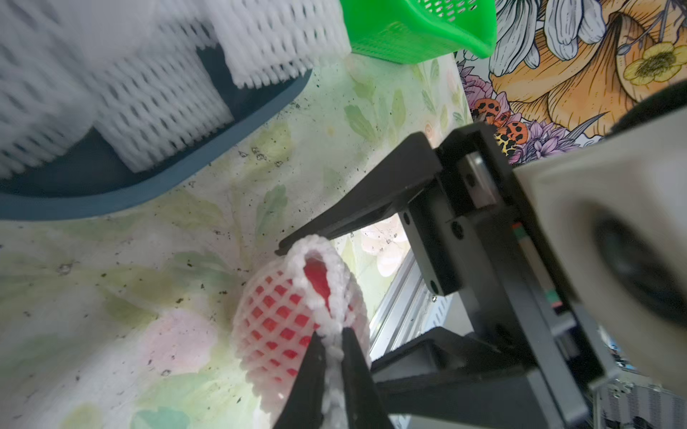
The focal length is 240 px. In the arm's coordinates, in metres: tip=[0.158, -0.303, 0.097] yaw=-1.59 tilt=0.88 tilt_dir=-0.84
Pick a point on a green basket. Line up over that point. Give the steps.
Green basket: at (430, 25)
Where the gripper would land: (247, 296)
Error right in the picture ~ 0.088 m
Error up in the picture ~ 0.174 m
Picture right, in the arm's axes = (cos(yaw), sin(yaw)) = (cos(-1.59), sin(-1.59)) = (-0.019, -1.000)
Picture up, in the arm's axes = (-sin(yaw), cos(yaw)) = (1.000, -0.019)
Move = error right * picture right + error up * picture up = 0.088 * (-0.019, -1.000) + 0.174 * (1.000, -0.019) = (0.172, -0.091) m
New position = tip + move = (0.158, -0.303) + (0.172, -0.091) = (0.330, -0.394) m
Length of the move = sqrt(0.172**2 + (-0.091)**2) = 0.195 m
Lined up before moving (within 0.02 m)? 0.195 >= 0.02, so no
